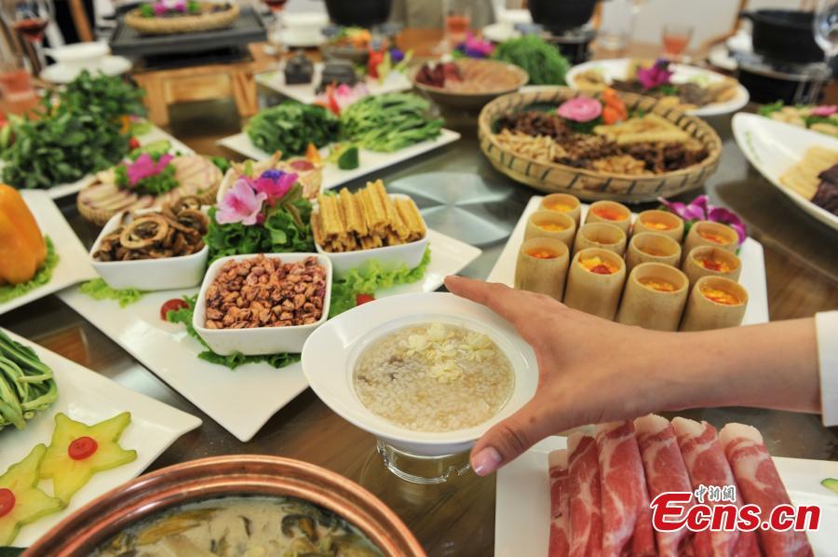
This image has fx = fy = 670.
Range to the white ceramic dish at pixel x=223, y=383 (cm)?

55.7 cm

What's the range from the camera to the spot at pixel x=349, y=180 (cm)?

88.4 cm

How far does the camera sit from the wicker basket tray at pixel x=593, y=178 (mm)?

768 mm

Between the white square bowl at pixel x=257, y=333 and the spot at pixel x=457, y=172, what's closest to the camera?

the white square bowl at pixel x=257, y=333

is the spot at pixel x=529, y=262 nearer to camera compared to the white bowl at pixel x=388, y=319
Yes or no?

no

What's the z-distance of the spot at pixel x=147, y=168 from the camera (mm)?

780 mm

